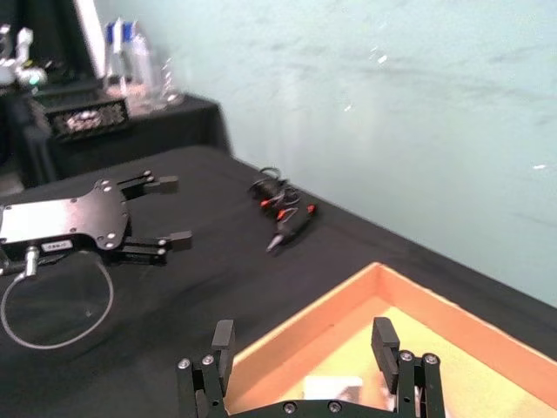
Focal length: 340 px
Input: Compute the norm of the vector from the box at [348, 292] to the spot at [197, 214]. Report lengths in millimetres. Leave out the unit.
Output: 281
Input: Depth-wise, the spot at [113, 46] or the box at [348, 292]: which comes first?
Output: box at [348, 292]
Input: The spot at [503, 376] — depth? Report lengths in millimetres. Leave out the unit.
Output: 278
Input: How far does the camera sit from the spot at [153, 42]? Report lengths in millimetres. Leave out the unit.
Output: 1502
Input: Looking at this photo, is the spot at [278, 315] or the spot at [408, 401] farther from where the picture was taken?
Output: spot at [278, 315]
